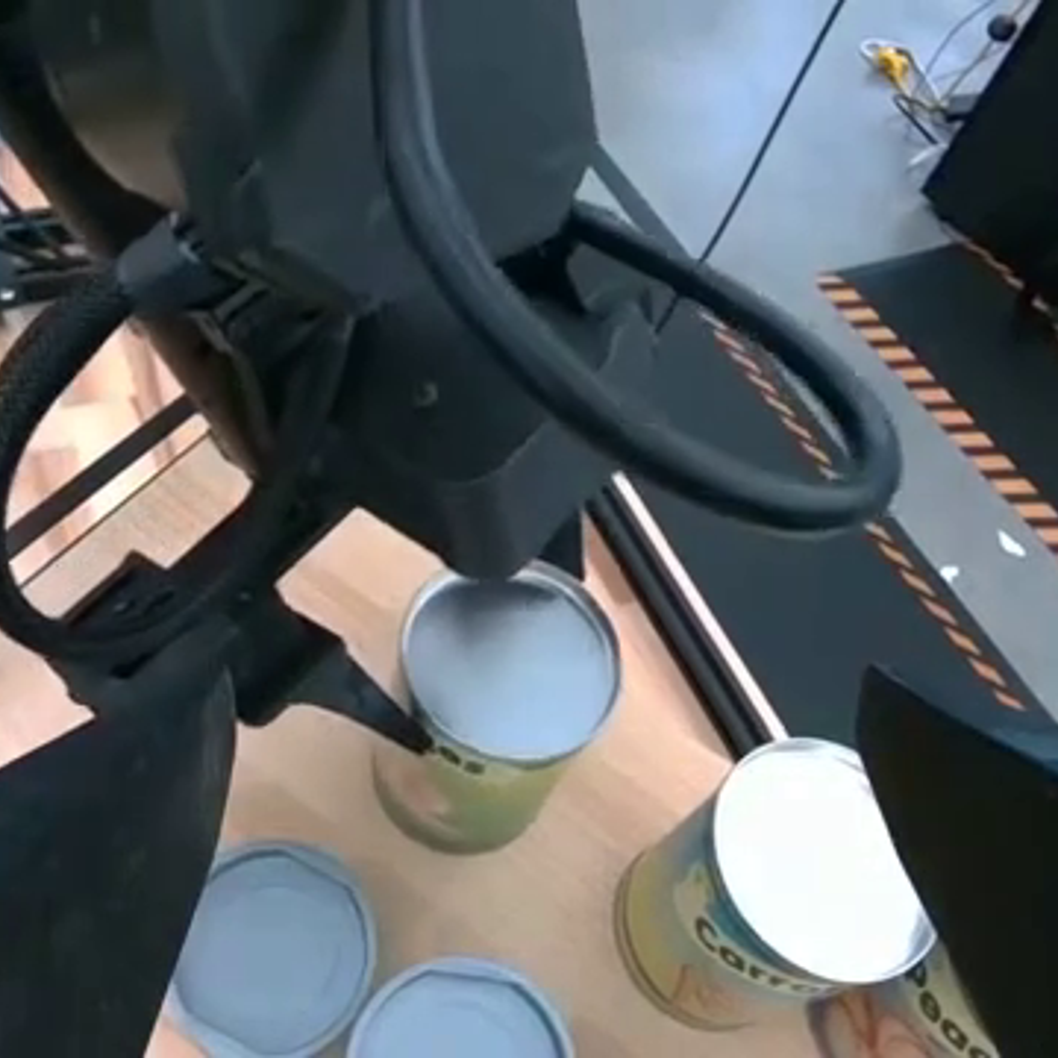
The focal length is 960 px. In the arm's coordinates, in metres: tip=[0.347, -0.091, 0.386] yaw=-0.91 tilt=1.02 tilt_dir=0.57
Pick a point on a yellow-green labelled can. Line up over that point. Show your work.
Yellow-green labelled can: pixel (509, 642)
Going straight down, the gripper lands at: (409, 1026)
Error right in the image ~ 0.020 m
Error up in the image ~ 0.092 m
Image right, in the arm's axes = (cos(yaw), sin(yaw)) = (cos(-0.91), sin(-0.91)) = (0.614, -0.790)
Image up, in the arm's axes = (-sin(yaw), cos(yaw)) = (0.790, 0.614)
Move = error right * image right + error up * image up = 0.020 * (0.614, -0.790) + 0.092 * (0.790, 0.614) = (0.085, 0.041) m
Target = tip + move = (0.347, -0.091) + (0.085, 0.041) = (0.432, -0.050) m
Distance to move = sqrt(0.085**2 + 0.041**2) = 0.094 m
Lined up before the move (within 0.02 m)? 0.094 >= 0.02, so no
